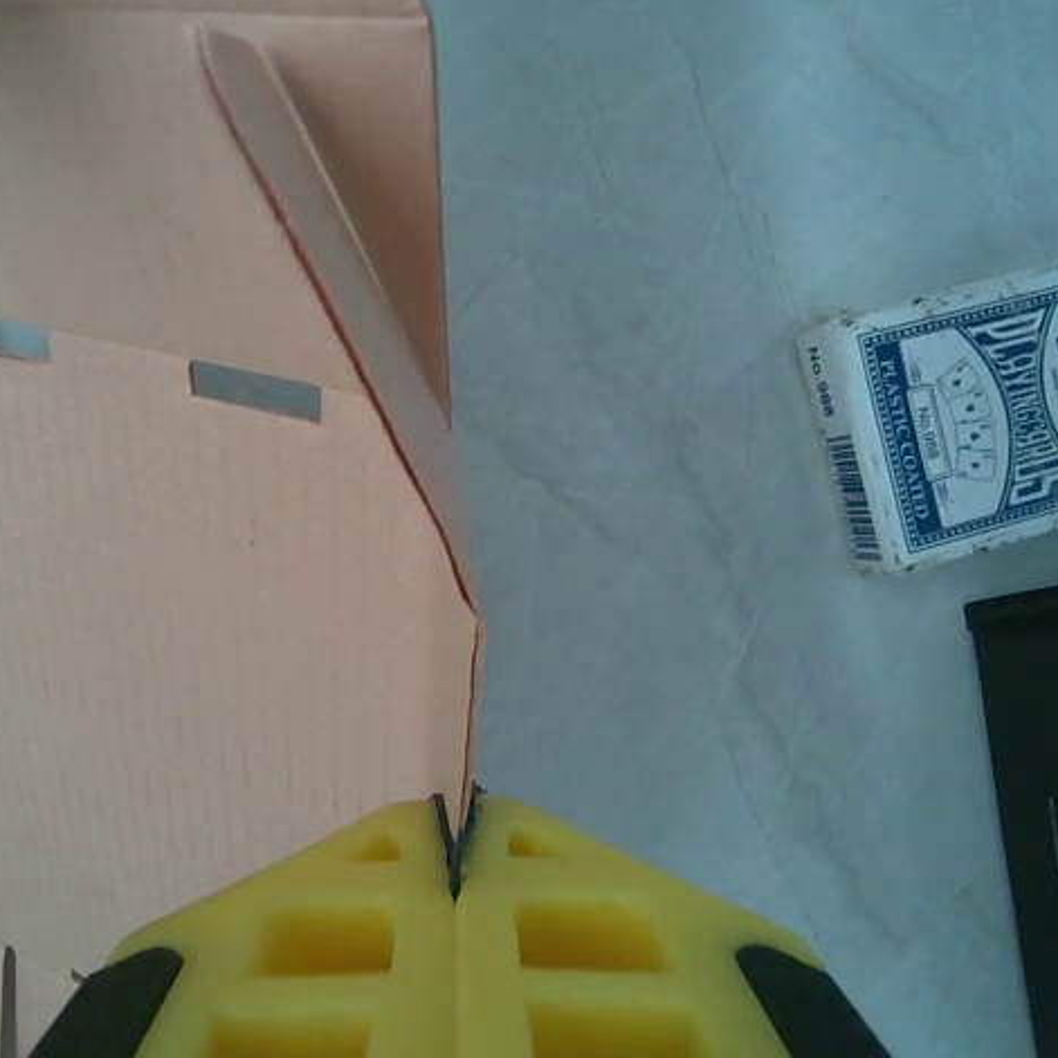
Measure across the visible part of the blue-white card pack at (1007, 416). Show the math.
True span ~ 6.4 cm
Endpoints: (974, 283), (1037, 534)
Span in the image = sqrt((1037 - 974)**2 + (534 - 283)**2) = 259 px
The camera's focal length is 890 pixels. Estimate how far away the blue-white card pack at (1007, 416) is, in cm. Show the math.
Depth = focal length * true span / span in the image = 890 * 6.4 / 259 = 22.0 cm
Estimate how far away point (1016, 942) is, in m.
0.241
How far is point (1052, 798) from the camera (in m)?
0.217
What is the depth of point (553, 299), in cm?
22.4
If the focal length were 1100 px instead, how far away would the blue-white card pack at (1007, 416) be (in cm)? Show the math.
Depth = focal length * true span / span in the image = 1100 * 6.4 / 259 = 27.2 cm
